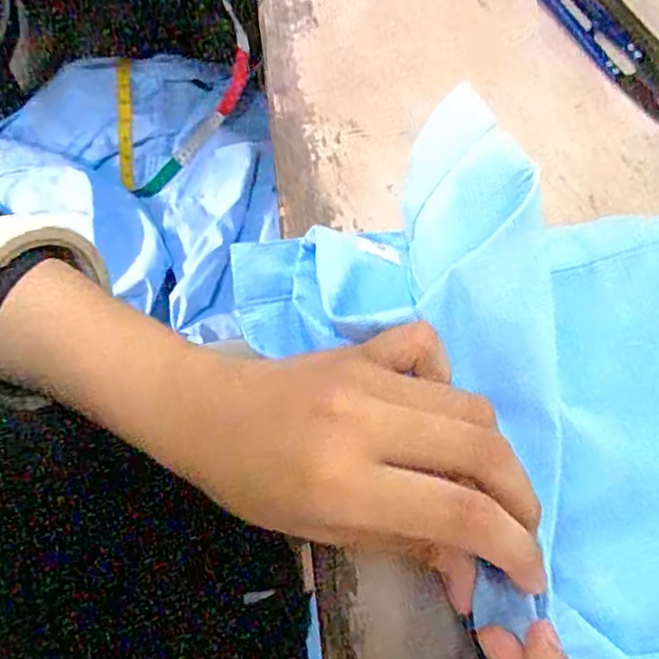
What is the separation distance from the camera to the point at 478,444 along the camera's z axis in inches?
7.71

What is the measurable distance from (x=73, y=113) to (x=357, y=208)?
0.73 meters

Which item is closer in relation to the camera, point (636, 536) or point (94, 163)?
point (636, 536)

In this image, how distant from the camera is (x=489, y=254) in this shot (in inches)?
9.23

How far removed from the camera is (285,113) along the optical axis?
337 millimetres

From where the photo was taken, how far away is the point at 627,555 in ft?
0.81

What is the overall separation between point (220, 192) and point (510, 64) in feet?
1.80

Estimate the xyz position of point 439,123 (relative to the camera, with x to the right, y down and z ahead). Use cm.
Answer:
(4.2, -7.8, 24.4)

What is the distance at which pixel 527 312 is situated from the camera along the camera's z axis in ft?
0.77

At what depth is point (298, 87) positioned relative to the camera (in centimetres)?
34.2

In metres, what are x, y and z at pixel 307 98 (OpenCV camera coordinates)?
(-0.011, -0.122, 0.342)

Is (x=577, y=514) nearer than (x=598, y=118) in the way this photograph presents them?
Yes

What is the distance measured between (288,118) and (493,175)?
0.472ft

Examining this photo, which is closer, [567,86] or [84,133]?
[567,86]

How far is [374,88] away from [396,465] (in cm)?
22.3

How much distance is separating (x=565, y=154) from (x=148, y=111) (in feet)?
2.28

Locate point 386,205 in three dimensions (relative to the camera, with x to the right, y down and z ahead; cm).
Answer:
(2.9, -6.2, 32.2)

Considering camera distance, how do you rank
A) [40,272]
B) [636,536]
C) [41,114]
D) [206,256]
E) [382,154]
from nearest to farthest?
[636,536]
[40,272]
[382,154]
[206,256]
[41,114]

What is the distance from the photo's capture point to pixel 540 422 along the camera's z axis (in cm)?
23.5

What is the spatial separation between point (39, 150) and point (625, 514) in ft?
2.82

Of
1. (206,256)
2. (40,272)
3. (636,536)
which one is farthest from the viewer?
(206,256)

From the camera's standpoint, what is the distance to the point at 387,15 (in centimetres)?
35.0

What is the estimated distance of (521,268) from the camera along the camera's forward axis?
9.20 inches
